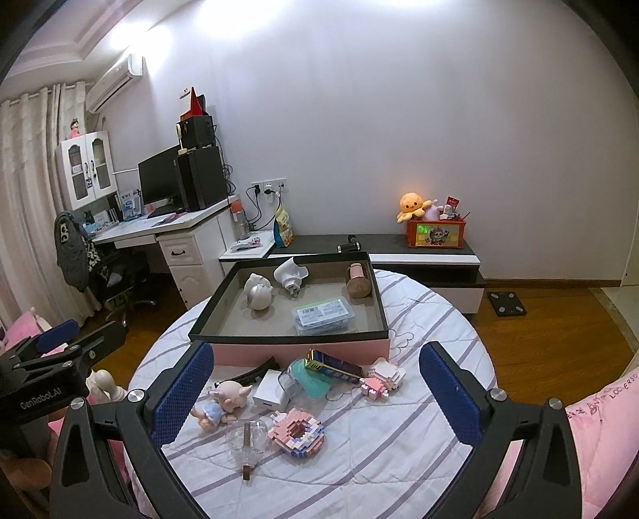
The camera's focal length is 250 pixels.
the surface at x=403, y=273 camera distance: 4.0 feet.
lens-to-surface at x=330, y=93 distance: 3.8 feet.
straight-line distance the surface at x=330, y=93 to the surface at x=407, y=98: 1.5 feet.
camera-to-surface at x=336, y=112 distance: 3.9 feet.
more remote of the surface at x=480, y=163 and the surface at x=110, y=274: The surface at x=110, y=274.
closer to viewer the surface at x=278, y=195 vs the surface at x=407, y=98: The surface at x=407, y=98.
